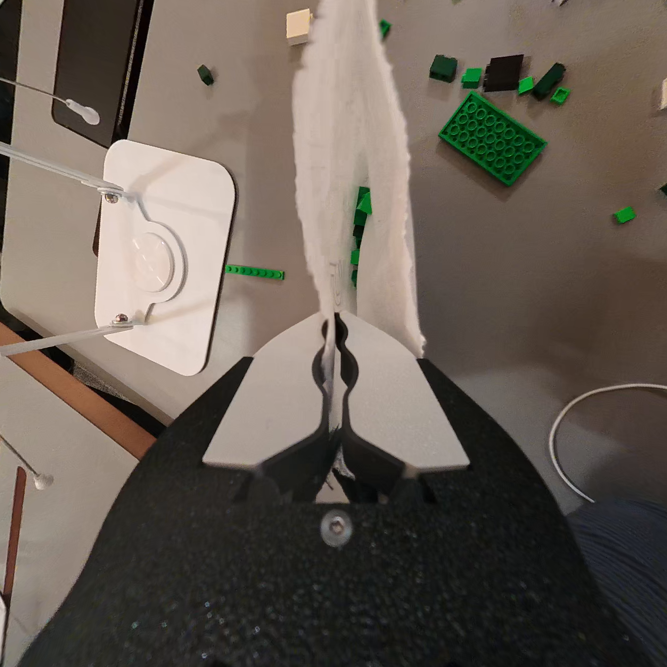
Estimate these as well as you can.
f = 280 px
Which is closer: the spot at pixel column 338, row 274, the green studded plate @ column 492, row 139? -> the spot at pixel column 338, row 274
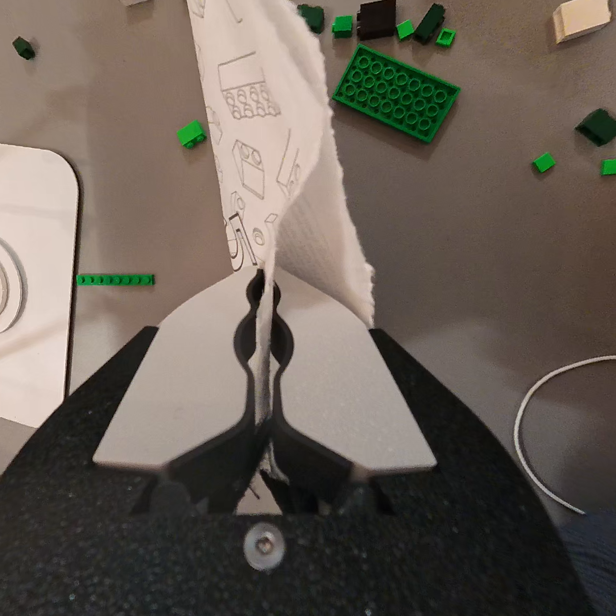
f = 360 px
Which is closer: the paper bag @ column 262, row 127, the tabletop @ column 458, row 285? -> the paper bag
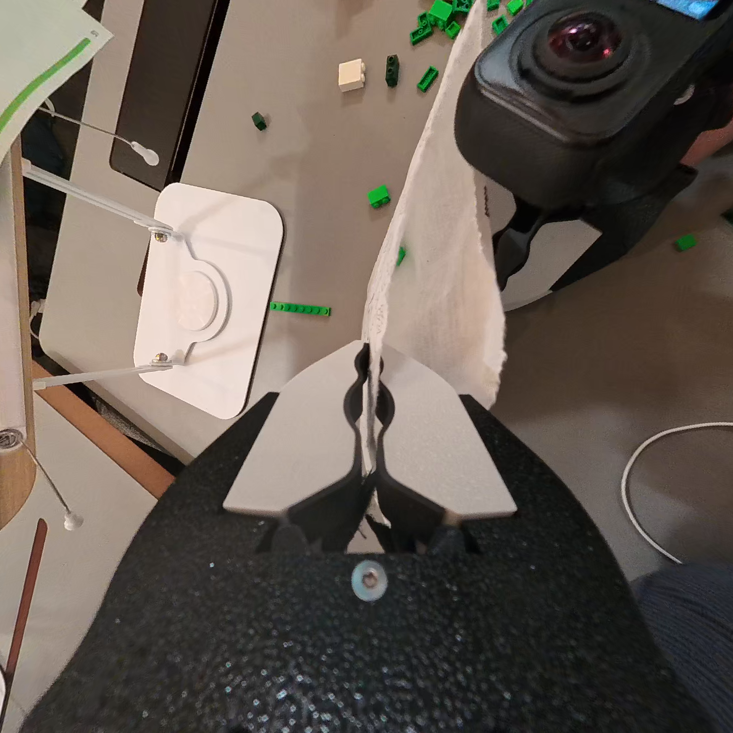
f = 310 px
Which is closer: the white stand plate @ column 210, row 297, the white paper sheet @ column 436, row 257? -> the white paper sheet
